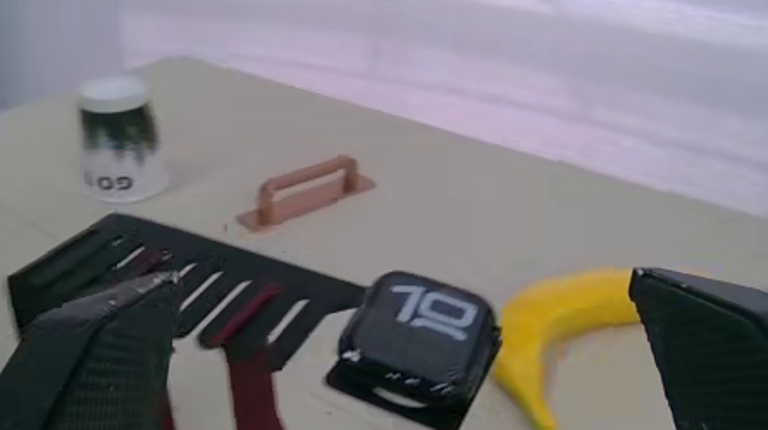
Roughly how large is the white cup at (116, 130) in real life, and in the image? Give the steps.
True span ≈ 11.0 cm
Opposite edges: (106, 78), (131, 202)
Apparent span = √((131 − 106)² + (202 − 78)²) = 126 px
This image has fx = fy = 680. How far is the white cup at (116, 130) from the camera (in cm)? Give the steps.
Distance from the camera = focal length × true span / apparent span = 680 × 11.0 / 126 = 59.4 cm
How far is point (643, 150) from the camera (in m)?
0.76
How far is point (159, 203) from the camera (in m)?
0.58
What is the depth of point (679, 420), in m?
0.09
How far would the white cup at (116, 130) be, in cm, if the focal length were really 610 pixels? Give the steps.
Distance from the camera = focal length × true span / apparent span = 610 × 11.0 / 126 = 53.3 cm
